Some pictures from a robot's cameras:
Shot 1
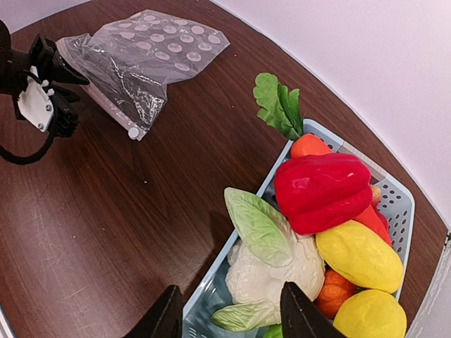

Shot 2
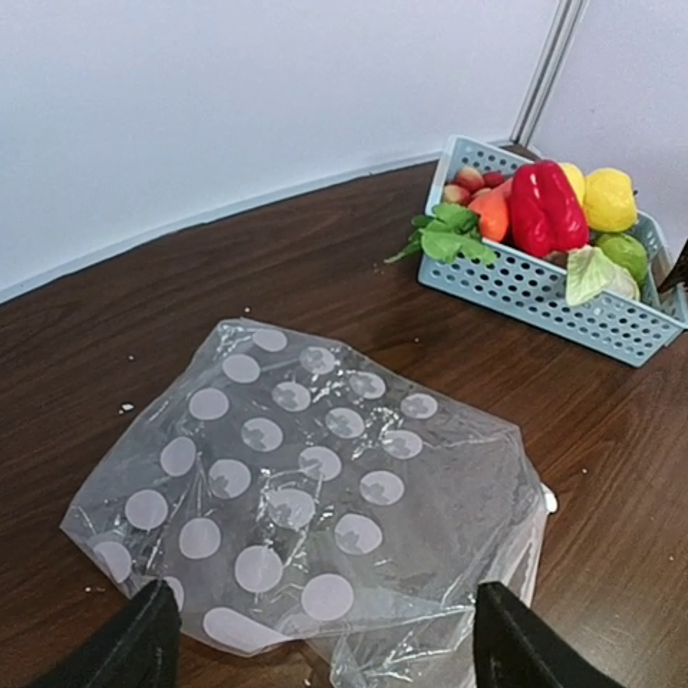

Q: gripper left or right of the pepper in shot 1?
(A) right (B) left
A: B
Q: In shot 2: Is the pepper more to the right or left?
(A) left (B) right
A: B
